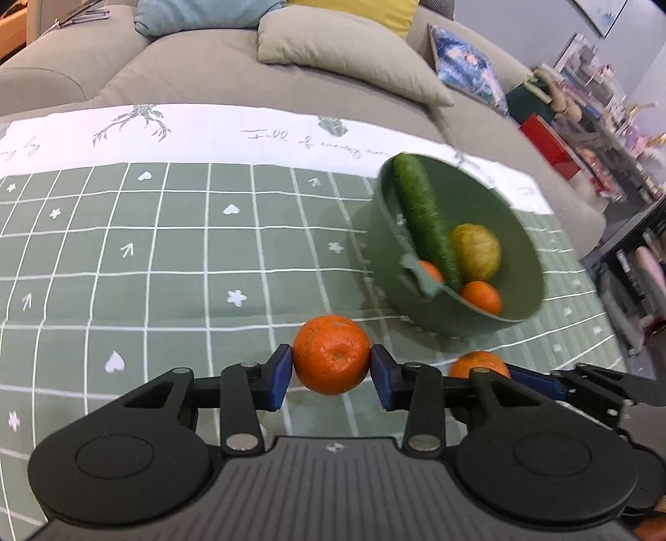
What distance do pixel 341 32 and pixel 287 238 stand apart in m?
0.561

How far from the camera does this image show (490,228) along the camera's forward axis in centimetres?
32.5

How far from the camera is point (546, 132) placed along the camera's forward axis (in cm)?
82.1

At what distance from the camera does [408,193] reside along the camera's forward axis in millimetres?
268

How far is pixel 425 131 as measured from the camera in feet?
1.853

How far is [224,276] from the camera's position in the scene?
23.7 centimetres

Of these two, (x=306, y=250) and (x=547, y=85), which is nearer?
(x=306, y=250)

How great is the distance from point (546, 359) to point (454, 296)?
0.235 metres

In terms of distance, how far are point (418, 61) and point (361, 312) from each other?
68.1 centimetres

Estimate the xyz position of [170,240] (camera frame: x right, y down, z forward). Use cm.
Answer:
(-14.0, -3.2, 23.8)

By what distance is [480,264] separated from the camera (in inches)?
11.26

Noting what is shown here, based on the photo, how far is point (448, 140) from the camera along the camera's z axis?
2.056ft

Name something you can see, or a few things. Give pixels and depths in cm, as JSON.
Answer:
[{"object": "orange mandarin", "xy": [331, 354], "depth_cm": 14.0}, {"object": "green checked tablecloth", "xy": [167, 271], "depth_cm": 22.1}]

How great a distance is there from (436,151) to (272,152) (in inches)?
12.51

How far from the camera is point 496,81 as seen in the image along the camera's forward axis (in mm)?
875

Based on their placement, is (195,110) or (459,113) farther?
(459,113)

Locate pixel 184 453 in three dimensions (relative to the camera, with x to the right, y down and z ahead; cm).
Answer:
(-3.1, 3.7, 5.2)

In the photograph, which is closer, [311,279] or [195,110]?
[311,279]
